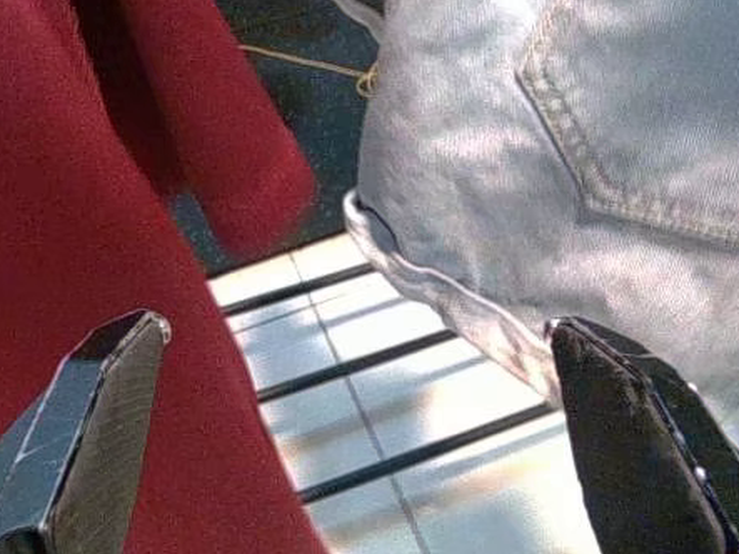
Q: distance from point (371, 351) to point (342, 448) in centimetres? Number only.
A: 11.5
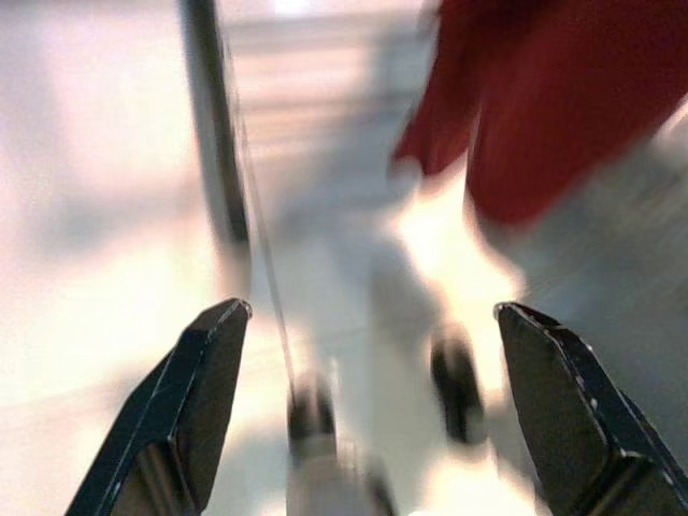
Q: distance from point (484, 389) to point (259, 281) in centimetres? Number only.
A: 39.5
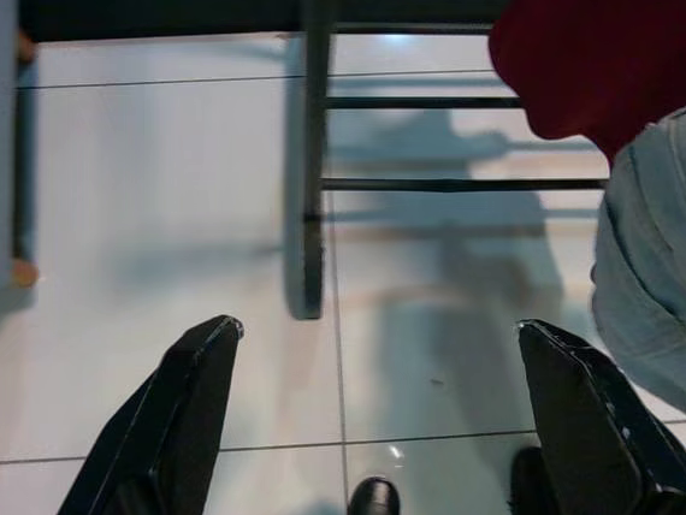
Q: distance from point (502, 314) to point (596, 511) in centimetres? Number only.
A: 66.8
